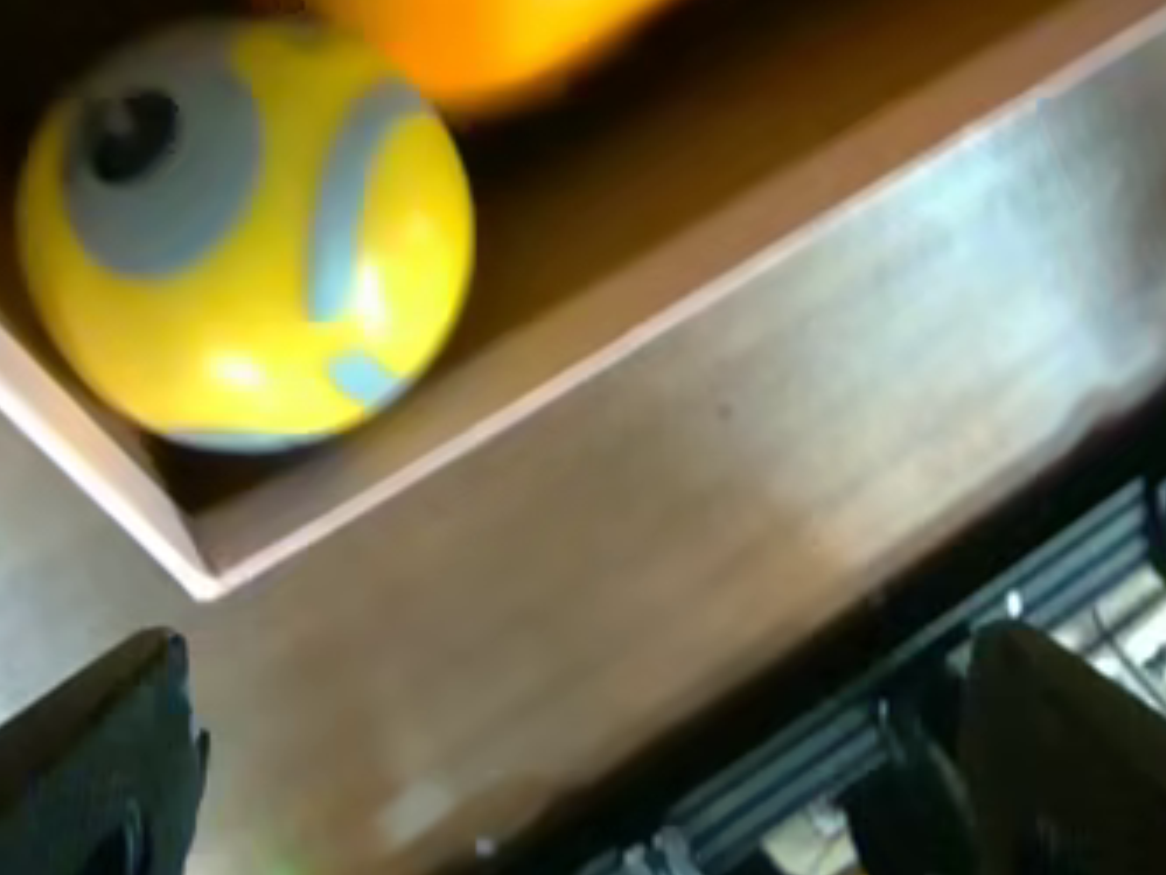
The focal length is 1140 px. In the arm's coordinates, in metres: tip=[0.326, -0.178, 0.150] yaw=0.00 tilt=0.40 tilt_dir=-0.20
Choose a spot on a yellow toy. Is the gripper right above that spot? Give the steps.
Yellow toy: at (243, 187)
Where the gripper would land: (408, 330)
Error right in the picture ≈ -0.017 m
Error up in the picture ≈ 0.021 m
Picture right, in the arm's axes = (cos(yaw), sin(yaw)) = (cos(0.00), sin(0.00)) = (1.000, 0.000)
Picture up, in the arm's axes = (-sin(yaw), cos(yaw)) = (0.000, 1.000)
Move = error right × picture right + error up × picture up = -0.017 × (1.000, 0.000) + 0.021 × (0.000, 1.000) = (-0.017, 0.021) m
Target = tip + move = (0.326, -0.178) + (-0.017, 0.021) = (0.309, -0.157) m
Length of the move = √((-0.017)² + 0.021²) = 0.027 m
Lined up (within 0.02 m)? 0.027 ≥ 0.02, so no
